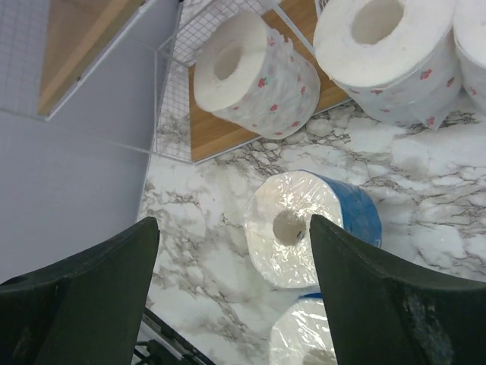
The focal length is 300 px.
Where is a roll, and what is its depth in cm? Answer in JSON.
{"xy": [254, 81], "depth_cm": 29.5}
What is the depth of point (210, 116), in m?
0.51
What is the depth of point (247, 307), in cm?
42.0
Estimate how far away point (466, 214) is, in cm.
27.3
